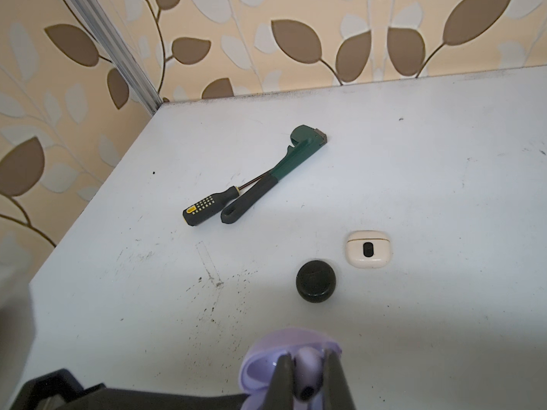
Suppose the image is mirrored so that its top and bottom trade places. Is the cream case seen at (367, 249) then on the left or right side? right
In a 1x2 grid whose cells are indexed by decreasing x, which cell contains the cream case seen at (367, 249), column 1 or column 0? column 0
